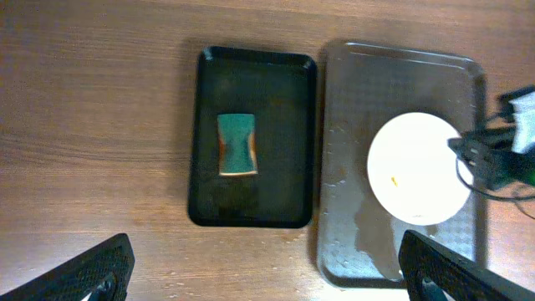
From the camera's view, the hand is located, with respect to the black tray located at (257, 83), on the right.
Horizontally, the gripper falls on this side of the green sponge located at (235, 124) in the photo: right
